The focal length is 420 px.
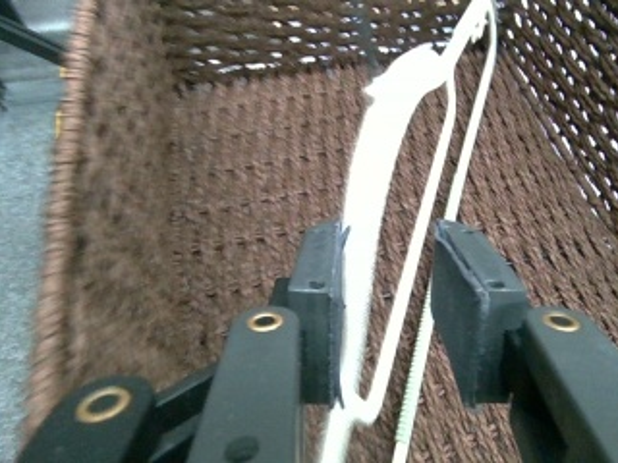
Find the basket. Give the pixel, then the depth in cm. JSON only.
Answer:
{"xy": [226, 145], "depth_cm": 27.1}

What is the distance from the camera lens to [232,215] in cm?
24.6

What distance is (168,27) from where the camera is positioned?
0.260 metres

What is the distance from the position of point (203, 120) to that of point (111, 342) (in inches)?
7.36

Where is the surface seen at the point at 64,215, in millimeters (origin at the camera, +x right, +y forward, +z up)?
(-61, 111, 4)

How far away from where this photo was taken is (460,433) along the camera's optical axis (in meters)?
0.190

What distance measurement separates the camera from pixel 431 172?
0.855ft

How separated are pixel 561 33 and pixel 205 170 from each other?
0.242 meters

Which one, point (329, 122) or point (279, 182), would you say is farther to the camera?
point (329, 122)

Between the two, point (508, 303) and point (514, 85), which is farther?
point (514, 85)

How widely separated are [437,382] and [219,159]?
18.0cm

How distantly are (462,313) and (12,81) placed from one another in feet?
4.117

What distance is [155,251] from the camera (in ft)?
0.611

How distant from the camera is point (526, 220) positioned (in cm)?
24.3

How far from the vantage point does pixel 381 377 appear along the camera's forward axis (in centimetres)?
20.3

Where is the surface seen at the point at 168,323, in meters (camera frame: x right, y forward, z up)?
(-0.061, 0.191, -0.041)

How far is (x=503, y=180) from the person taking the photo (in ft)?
0.847

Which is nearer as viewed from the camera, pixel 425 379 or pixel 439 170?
pixel 425 379
